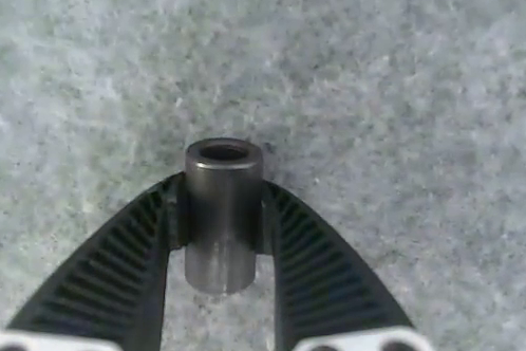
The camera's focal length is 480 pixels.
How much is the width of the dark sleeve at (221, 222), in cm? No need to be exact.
2
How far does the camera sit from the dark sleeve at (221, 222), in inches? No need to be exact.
4
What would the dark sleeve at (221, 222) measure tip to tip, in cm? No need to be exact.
4
